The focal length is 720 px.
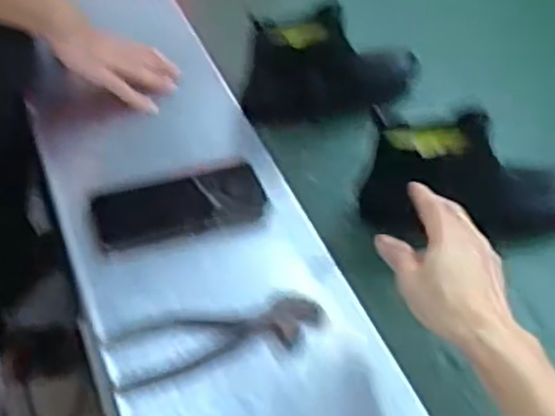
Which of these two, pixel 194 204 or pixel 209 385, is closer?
pixel 209 385

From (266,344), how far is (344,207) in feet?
0.68

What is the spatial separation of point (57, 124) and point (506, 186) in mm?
477

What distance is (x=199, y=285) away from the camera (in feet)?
2.22

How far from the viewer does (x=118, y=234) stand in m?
0.70

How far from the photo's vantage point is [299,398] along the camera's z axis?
0.61 m

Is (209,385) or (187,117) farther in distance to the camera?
(187,117)

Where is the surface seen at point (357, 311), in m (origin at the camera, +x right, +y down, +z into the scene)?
(0.070, 0.091, 0.665)

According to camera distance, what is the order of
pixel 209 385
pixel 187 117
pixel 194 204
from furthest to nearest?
pixel 187 117, pixel 194 204, pixel 209 385

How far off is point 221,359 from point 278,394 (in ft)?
0.18

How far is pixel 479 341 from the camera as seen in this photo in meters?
0.47

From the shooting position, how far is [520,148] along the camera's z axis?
3.572 feet

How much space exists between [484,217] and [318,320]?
192mm

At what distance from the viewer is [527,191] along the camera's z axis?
727 millimetres

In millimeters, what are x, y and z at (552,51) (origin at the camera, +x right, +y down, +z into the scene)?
(396, -228, 1065)

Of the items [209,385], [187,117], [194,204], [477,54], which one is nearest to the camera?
[209,385]

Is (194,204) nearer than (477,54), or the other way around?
(194,204)

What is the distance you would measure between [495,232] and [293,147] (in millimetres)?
238

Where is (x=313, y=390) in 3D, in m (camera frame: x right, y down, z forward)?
(0.028, 0.148, 0.615)

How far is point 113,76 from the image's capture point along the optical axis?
0.77 metres

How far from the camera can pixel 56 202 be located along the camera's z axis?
0.70m

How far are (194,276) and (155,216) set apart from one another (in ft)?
0.25

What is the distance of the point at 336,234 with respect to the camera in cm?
75.0
